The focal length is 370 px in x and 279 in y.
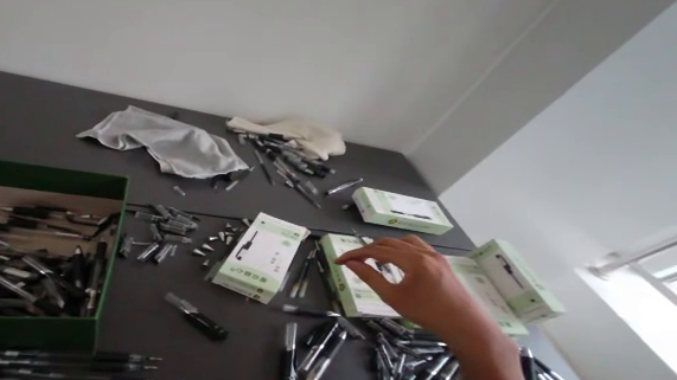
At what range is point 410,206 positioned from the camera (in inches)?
26.75

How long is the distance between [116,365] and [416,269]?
0.925 ft

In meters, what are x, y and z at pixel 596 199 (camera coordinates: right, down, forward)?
(0.723, 0.053, 1.303)

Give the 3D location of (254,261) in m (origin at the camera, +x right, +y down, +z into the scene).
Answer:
(-0.096, 0.109, 0.412)

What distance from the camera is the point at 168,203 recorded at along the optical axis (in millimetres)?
474

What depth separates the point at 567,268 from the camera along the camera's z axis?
5.724 feet

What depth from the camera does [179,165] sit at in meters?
0.543

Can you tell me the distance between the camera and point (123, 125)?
1.936ft

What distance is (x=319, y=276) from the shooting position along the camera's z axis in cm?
47.2

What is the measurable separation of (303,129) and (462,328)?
2.021 feet

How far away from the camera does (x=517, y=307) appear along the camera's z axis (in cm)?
52.9

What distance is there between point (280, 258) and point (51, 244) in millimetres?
263

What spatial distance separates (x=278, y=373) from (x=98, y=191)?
31.5 cm

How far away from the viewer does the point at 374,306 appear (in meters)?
0.433

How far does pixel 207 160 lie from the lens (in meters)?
0.572

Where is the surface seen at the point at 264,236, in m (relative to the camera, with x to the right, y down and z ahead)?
(-0.094, 0.077, 0.463)
